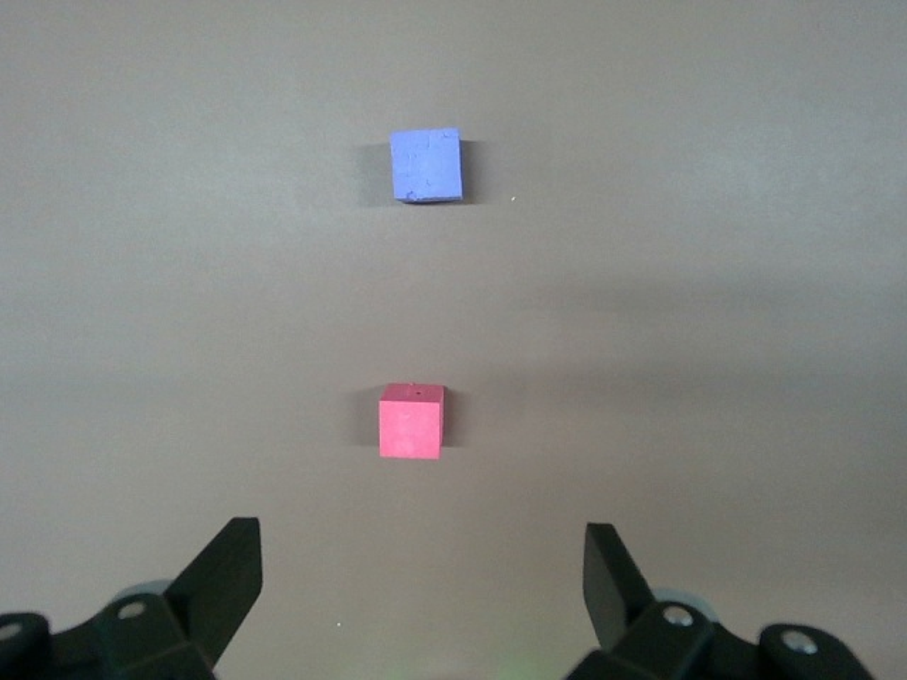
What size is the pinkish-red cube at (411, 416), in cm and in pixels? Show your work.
True size ≈ 7.5 cm
Edge pixels: (410, 458), (412, 385)
Size in pixels = √((412 - 410)² + (458 - 385)²) = 73 px
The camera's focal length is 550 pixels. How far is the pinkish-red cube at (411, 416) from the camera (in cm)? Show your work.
Depth = focal length × true size / size in pixels = 550 × 7.5 / 73 = 56.5 cm
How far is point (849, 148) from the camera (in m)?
0.531
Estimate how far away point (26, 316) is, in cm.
58.8
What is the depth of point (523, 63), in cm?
52.4
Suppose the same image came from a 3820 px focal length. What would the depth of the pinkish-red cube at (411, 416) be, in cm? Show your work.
Depth = focal length × true size / size in pixels = 3820 × 7.5 / 73 = 392.5 cm
